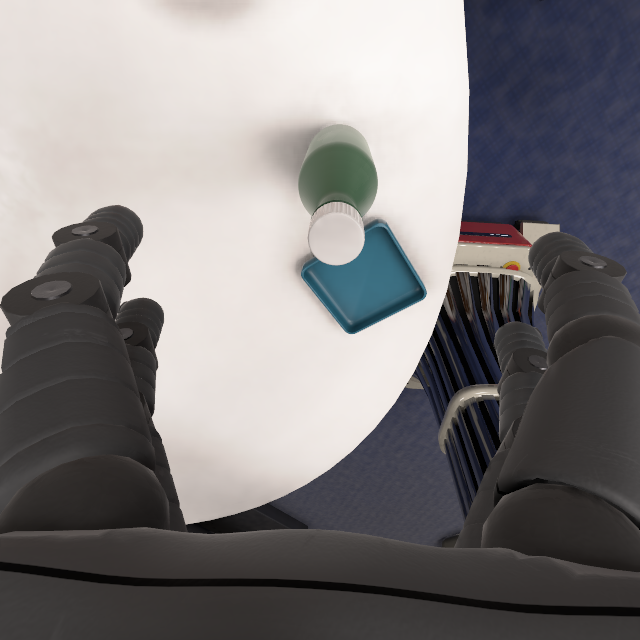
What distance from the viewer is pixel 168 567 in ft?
0.108

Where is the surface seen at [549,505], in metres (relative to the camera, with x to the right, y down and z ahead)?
(0.027, 0.022, 0.043)

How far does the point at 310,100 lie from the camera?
0.979 ft

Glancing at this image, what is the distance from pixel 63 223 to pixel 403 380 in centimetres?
42.9

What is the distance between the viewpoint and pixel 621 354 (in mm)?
64

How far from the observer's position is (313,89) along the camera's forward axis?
29.4cm

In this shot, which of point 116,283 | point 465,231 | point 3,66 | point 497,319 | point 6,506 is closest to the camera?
point 6,506

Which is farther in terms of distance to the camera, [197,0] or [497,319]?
[497,319]

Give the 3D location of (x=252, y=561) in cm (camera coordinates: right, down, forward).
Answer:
(-0.6, 2.2, 3.3)

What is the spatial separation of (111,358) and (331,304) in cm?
34.7

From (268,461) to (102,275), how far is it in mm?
567

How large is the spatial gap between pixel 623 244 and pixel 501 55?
27.60 inches

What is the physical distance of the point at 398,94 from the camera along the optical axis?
293mm

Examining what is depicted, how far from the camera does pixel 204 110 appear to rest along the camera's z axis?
1.004 ft

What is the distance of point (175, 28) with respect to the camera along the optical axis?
0.275 metres

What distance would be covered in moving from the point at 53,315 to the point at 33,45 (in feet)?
1.160

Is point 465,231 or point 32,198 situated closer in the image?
point 32,198

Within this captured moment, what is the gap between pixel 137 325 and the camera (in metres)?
0.128

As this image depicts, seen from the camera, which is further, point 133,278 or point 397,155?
point 133,278

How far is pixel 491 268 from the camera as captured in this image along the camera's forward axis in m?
0.935

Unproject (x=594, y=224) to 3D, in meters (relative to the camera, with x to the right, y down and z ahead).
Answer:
(0.836, -0.291, 1.107)

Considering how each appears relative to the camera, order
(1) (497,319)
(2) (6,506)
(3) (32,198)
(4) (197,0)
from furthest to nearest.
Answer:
(1) (497,319), (3) (32,198), (4) (197,0), (2) (6,506)

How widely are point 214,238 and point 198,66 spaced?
145 millimetres
